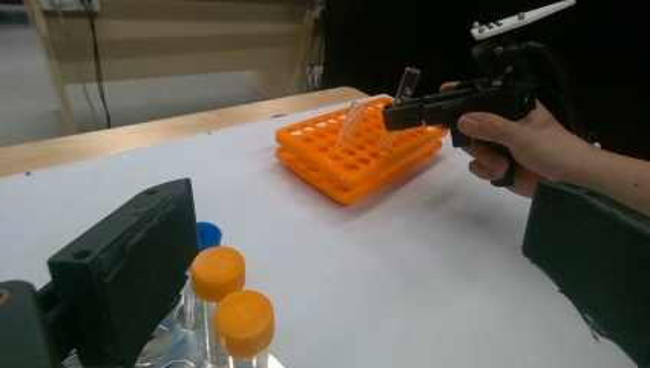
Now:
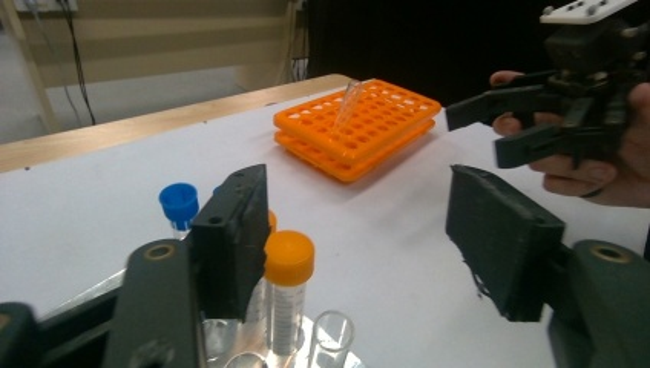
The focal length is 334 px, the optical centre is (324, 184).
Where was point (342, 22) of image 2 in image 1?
[358, 32]
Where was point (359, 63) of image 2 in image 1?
[372, 75]
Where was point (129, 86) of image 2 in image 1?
[146, 85]
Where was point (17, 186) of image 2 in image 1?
[15, 191]
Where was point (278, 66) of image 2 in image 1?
[293, 73]
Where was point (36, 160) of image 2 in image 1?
[38, 164]
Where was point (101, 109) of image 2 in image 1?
[118, 107]
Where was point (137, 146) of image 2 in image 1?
[138, 155]
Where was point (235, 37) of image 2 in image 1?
[251, 42]
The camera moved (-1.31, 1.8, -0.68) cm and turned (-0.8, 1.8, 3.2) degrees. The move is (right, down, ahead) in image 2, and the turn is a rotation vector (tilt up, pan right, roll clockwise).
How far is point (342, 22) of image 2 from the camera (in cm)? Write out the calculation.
In image 1: (358, 32)
Lens distortion: small
Without the rotation = (358, 32) rotated by (0.8, -1.8, -3.2) degrees = (339, 25)
Parallax in x = 339 - 342 = -3 px, too small to triangulate
Depth by eye ≈ 148.9 cm
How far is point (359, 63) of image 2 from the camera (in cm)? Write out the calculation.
In image 1: (372, 75)
Lens distortion: small
Without the rotation = (372, 75) rotated by (0.8, -1.8, -3.2) degrees = (355, 68)
Parallax in y = 68 - 63 = 5 px, too small to triangulate
Depth by eye ≈ 150.9 cm
